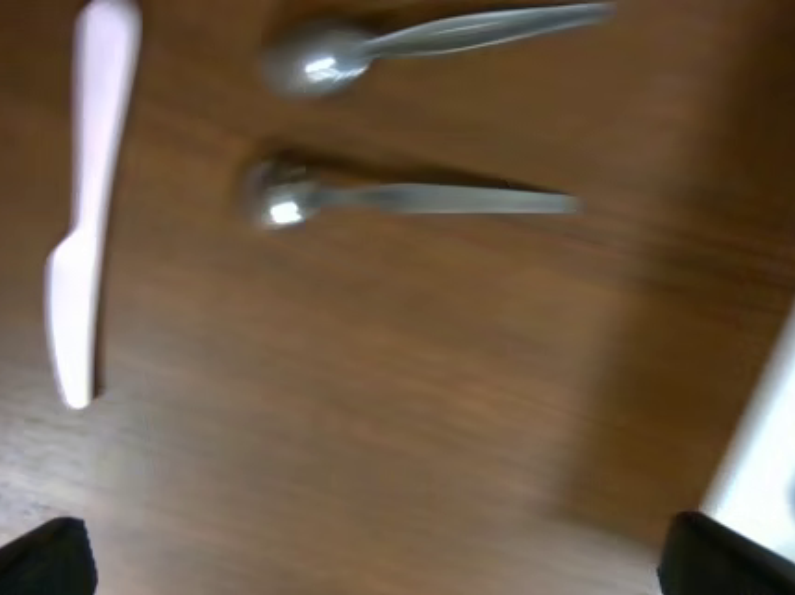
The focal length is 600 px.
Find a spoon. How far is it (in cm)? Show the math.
Position in the image: (288, 195)
Opposite edges: (247, 195), (567, 195)
Apparent size = 567 - 247 = 320 px
Actual size ≈ 13.1 cm
Distance = focal length · actual size / apparent size = 600 · 13.1 / 320 = 24.6 cm
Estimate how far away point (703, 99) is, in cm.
22.6
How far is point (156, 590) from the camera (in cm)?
29.8
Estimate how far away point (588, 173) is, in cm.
23.6
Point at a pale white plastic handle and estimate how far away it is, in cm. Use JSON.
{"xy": [93, 188], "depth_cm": 25.7}
